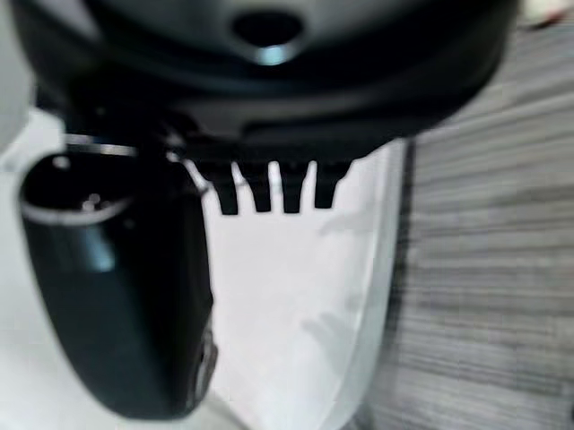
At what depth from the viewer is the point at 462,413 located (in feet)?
1.638

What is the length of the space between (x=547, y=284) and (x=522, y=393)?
19.5 centimetres

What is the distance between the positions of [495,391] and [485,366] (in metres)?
0.041

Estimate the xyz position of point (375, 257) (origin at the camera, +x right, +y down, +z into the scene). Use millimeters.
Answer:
(104, 39, 317)

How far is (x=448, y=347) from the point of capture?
0.551 metres

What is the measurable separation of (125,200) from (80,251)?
0.045 ft

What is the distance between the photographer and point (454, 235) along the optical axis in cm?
62.0

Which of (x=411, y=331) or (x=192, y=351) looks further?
(x=411, y=331)

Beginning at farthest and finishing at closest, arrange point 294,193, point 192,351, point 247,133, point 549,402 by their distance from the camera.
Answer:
point 549,402, point 294,193, point 192,351, point 247,133

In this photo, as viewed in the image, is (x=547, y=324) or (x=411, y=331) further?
(x=411, y=331)

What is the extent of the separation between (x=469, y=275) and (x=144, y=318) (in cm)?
66.2

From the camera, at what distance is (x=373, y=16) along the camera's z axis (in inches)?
1.67

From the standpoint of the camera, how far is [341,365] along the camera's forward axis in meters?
0.289

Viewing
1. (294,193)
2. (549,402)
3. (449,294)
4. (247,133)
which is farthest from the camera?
(449,294)

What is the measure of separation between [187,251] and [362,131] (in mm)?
56

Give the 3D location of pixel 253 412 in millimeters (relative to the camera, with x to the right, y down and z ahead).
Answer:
(-39, 221, 317)

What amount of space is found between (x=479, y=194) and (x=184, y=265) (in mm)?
717

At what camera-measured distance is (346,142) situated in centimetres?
6.8

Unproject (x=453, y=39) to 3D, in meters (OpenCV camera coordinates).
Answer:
(0.029, -0.032, 0.047)

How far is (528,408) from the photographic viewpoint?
43.9 centimetres

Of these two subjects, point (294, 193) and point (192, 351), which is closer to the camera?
point (192, 351)

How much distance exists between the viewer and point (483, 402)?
484 millimetres

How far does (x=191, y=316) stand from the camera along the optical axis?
0.081 m
